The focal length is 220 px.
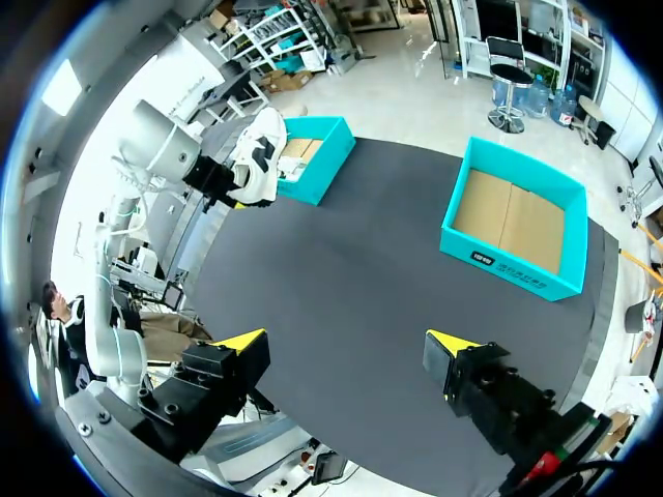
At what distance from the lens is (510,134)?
4.307 feet

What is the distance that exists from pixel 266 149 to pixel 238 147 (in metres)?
0.08

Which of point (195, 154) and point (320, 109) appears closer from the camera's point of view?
point (195, 154)

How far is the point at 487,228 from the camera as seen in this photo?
49.9 cm

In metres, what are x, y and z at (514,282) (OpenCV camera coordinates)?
(0.415, 0.068, 0.425)

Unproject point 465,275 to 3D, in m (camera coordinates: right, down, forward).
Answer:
(0.297, 0.053, 0.492)

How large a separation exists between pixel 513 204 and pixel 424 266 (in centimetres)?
33.4

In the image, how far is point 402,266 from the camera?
56.0cm

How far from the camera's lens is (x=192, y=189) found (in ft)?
4.03

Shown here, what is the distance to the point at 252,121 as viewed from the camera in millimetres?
1204

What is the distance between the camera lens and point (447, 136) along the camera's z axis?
1526 millimetres

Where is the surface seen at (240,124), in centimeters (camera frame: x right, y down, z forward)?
(-79.5, -96.6, 126.3)

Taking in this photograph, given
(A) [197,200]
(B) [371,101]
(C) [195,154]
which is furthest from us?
(B) [371,101]

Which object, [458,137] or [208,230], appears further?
[458,137]

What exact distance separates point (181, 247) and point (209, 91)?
12.636 feet

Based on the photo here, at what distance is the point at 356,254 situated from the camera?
0.62 meters

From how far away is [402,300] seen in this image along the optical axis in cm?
53.3

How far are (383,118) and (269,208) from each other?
5.494ft

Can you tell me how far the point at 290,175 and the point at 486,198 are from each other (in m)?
0.64

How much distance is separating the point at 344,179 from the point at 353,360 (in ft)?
1.87

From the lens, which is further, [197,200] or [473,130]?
[473,130]

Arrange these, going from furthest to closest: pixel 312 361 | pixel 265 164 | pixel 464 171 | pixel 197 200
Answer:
1. pixel 197 200
2. pixel 312 361
3. pixel 265 164
4. pixel 464 171

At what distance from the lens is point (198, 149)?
0.30m
